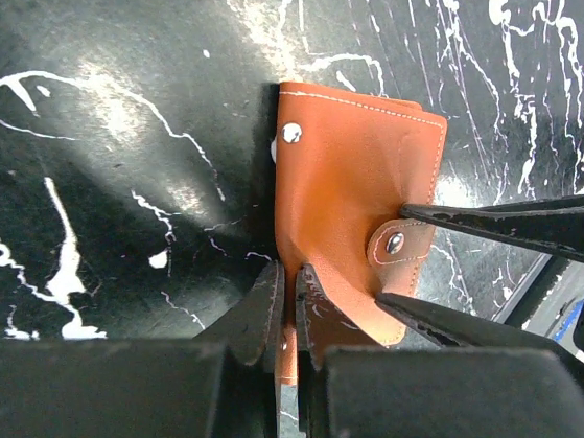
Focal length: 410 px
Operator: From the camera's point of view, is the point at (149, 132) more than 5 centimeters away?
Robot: Yes
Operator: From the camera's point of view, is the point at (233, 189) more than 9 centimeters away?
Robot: Yes
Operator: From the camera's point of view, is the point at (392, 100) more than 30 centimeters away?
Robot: No
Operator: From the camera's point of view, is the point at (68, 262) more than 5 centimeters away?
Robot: Yes
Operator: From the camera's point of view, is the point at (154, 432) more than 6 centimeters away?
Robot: No
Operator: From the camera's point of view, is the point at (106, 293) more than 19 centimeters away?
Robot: No
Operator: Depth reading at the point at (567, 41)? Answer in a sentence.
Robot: By my estimate, the point at (567, 41) is 23 centimeters from the camera.
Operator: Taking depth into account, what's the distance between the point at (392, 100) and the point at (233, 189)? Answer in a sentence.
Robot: Measured point to point, the point at (392, 100) and the point at (233, 189) are 7 centimeters apart.
